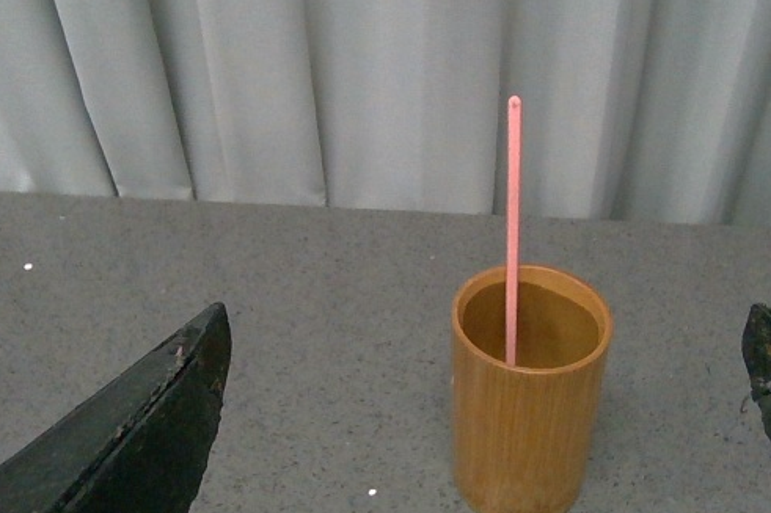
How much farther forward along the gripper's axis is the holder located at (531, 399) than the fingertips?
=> 133 mm.
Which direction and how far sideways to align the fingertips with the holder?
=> 44 mm right.
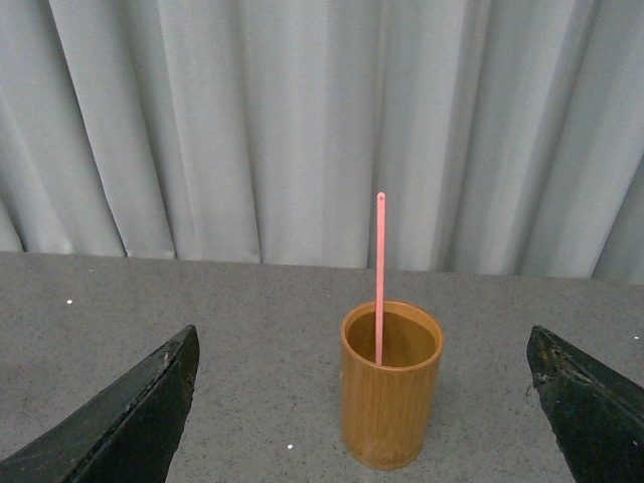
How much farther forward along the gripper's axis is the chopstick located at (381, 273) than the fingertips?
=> 215 mm.
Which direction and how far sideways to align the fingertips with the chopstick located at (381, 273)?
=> 43 mm right.
